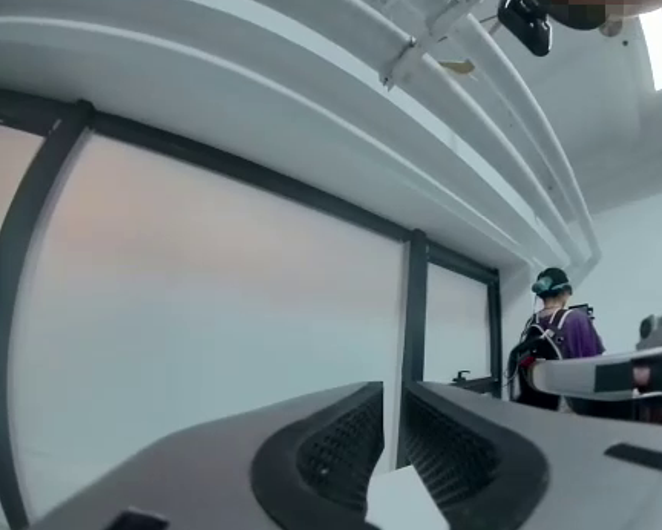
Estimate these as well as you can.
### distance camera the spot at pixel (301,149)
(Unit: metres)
~0.852 m.

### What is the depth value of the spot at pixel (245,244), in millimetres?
~938 mm.

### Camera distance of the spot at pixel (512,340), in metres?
~1.355 m.

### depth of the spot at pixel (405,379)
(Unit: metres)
~1.039 m.

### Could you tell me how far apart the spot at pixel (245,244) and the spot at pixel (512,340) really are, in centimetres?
~186.6 cm.

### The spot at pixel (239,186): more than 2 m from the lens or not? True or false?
False.

